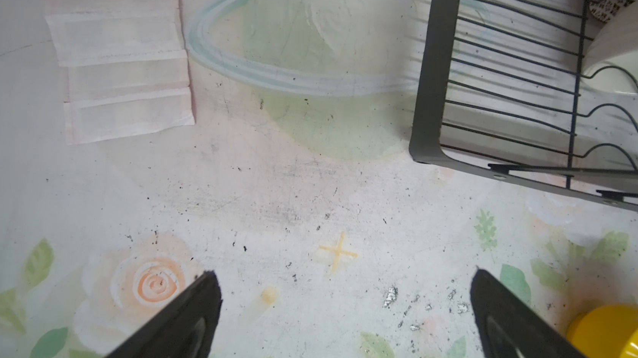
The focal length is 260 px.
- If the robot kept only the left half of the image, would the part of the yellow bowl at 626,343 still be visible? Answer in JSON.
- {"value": "no"}
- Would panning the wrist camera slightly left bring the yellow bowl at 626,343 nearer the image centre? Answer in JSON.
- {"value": "no"}
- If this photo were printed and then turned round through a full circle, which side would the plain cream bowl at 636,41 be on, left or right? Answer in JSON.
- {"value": "right"}
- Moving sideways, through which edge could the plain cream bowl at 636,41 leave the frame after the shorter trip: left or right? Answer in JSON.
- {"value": "right"}
